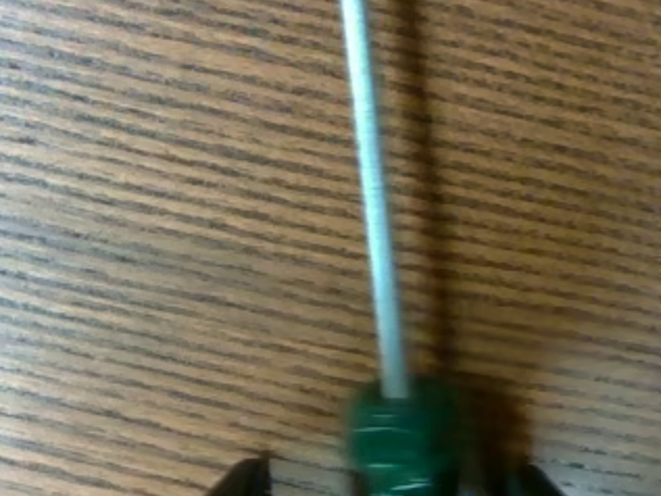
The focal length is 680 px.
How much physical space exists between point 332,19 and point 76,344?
5.5cm

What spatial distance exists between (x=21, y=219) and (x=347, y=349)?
0.045 metres

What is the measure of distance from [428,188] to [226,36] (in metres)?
0.031

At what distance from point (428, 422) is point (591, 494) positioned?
0.105 ft

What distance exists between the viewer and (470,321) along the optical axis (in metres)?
0.090

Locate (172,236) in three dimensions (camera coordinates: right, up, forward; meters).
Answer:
(-0.020, 0.001, 0.090)

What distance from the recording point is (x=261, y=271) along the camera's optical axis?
90 mm

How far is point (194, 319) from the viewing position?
0.303ft

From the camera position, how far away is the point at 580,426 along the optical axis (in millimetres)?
93

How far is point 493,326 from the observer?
0.294 feet

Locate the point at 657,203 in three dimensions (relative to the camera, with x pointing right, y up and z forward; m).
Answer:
(0.042, 0.006, 0.084)

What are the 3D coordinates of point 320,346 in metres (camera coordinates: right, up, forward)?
(-0.001, -0.013, 0.092)

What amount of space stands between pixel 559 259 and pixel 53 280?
0.219ft

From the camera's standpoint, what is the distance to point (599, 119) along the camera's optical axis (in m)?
0.082

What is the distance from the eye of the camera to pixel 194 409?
0.314 feet

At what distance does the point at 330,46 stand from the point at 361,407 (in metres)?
0.045

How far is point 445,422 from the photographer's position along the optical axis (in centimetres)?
8.4

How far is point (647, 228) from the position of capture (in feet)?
0.277
